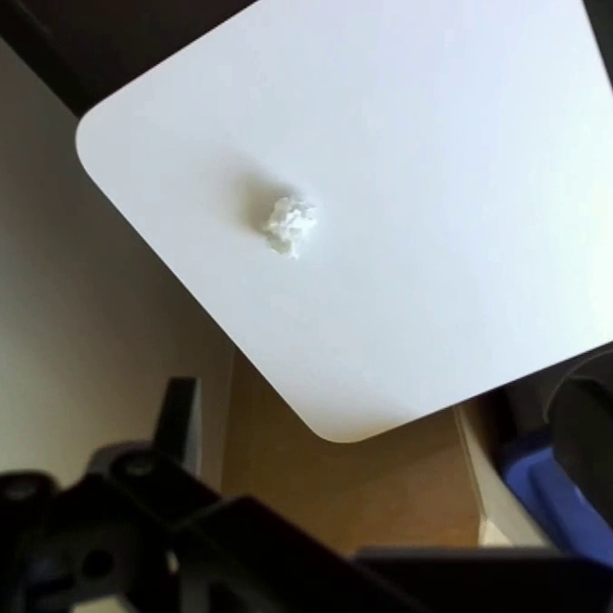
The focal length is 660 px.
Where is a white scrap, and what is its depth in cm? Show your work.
Pixel: (292, 219)
Endpoints: (276, 251), (301, 200)
Span in pixels = sqrt((301 - 276)**2 + (251 - 200)**2) = 57 px
Real span ~ 4.4 cm
Distance from the camera = focal length * real span / span in pixels = 660 * 4.4 / 57 = 50.9 cm
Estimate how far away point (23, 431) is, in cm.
68.2
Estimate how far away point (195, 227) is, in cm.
52.8
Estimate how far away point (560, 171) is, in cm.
48.6
